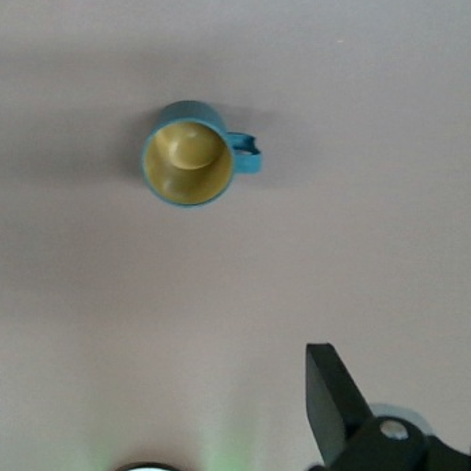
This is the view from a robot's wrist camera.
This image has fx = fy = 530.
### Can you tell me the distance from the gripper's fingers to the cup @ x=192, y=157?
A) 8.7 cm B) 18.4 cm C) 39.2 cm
C

